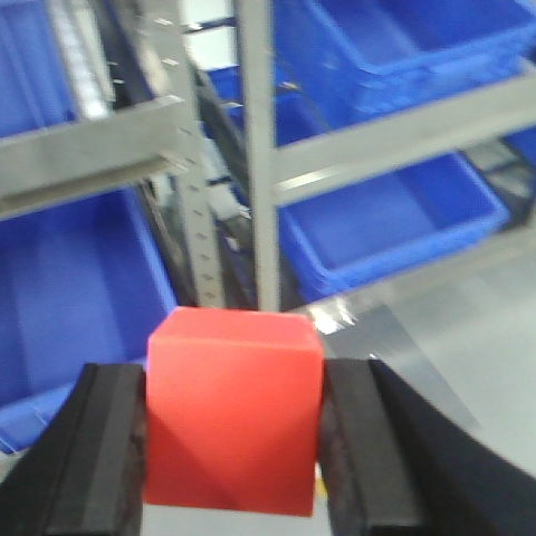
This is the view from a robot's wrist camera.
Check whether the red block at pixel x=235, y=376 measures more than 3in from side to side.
No
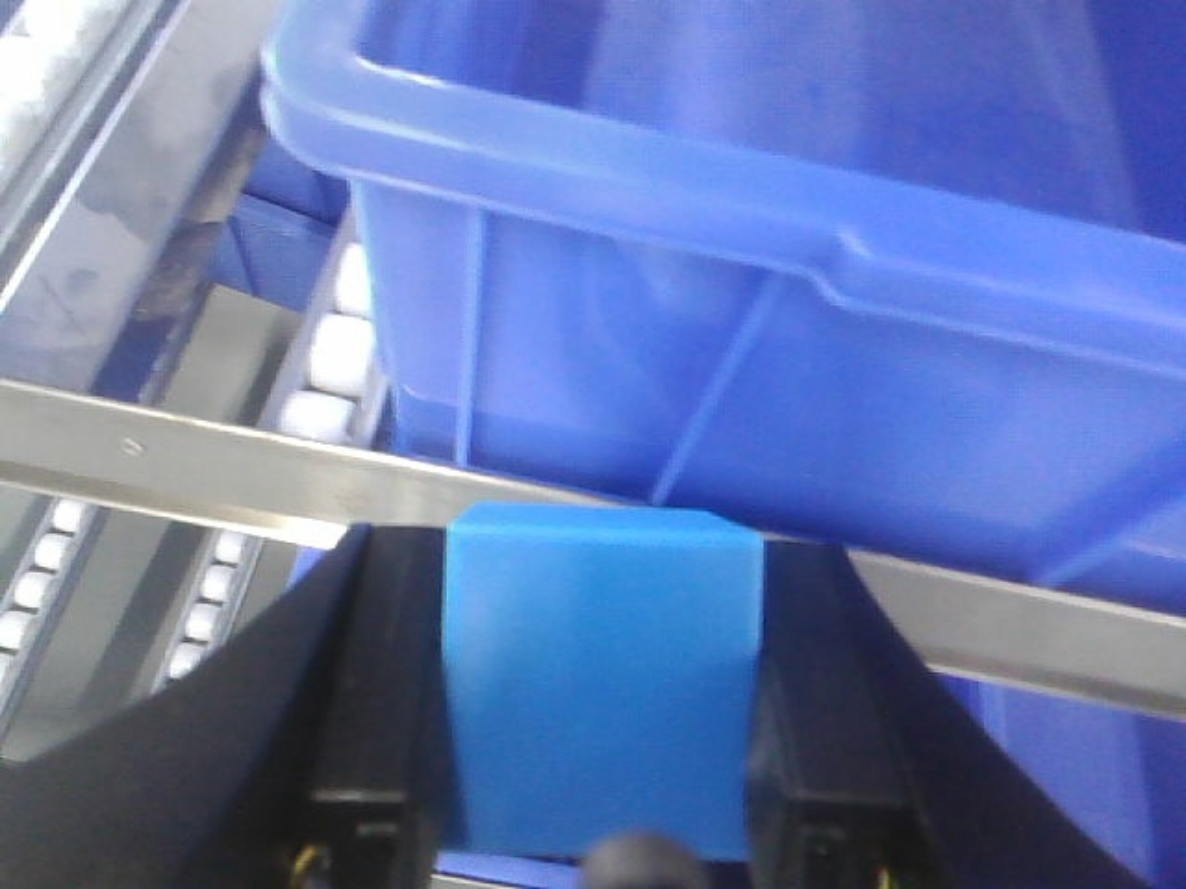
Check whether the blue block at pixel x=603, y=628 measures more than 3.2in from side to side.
No
